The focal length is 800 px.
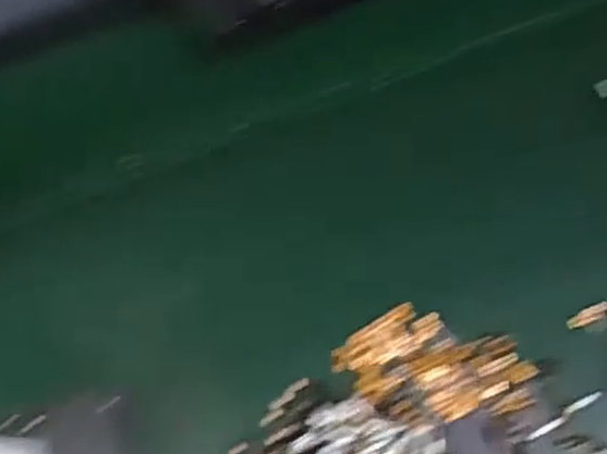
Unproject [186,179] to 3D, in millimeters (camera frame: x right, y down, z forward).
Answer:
(-75, -31, 509)

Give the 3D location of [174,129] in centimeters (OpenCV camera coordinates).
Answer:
(-8.3, -6.3, 50.6)

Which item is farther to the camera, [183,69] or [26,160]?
[183,69]

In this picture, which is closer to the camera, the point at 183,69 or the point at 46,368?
the point at 46,368

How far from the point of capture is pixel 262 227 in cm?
51.9

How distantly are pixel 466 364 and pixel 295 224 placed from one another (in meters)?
0.192

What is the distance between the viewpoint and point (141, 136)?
0.497 metres

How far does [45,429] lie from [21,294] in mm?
155

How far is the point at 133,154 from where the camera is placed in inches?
19.46

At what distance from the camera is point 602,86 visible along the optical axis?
1.467ft

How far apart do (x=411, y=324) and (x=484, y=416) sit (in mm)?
51

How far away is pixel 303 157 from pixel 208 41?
9.6cm

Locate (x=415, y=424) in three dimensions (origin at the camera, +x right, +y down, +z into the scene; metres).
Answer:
(0.046, 0.082, 0.337)

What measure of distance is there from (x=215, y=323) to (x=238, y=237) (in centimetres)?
5.7

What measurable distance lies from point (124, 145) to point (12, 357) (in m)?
0.144

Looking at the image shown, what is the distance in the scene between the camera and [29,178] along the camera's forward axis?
458 mm

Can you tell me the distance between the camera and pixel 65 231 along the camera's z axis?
18.60 inches

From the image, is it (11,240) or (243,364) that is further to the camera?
(243,364)

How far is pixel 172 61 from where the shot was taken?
499 millimetres

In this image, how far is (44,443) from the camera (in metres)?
0.313

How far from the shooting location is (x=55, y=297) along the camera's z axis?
466 mm
